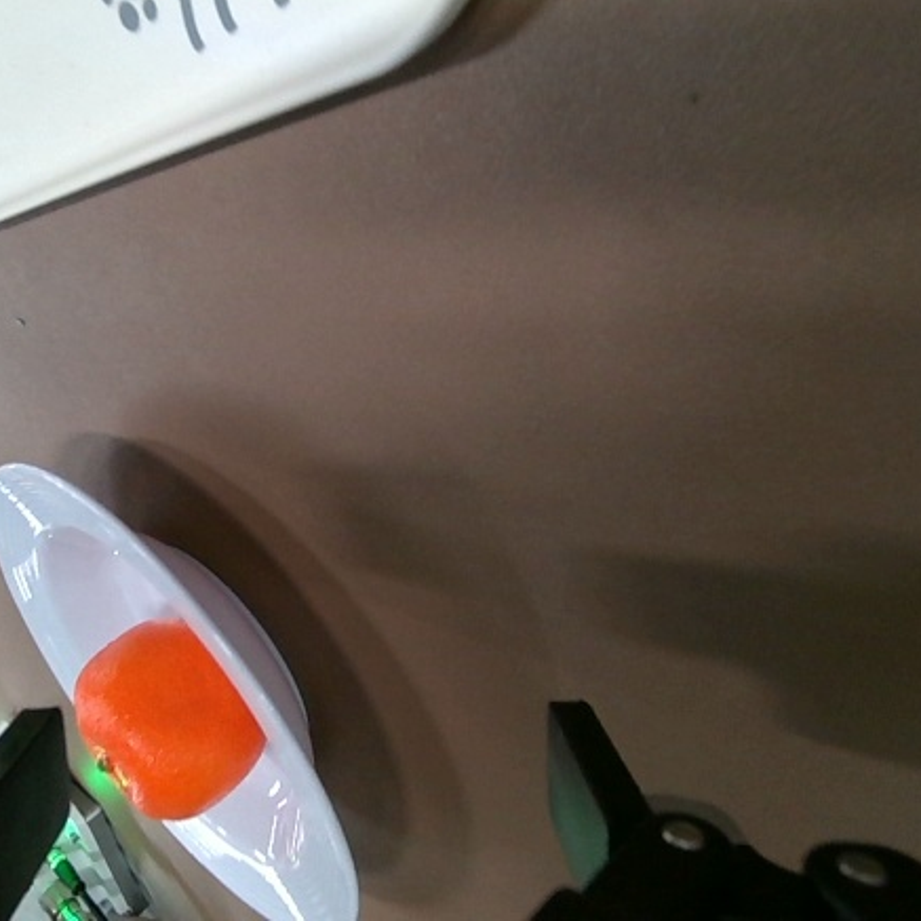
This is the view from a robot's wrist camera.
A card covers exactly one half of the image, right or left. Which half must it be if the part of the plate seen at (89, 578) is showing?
right
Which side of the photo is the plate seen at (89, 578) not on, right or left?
right
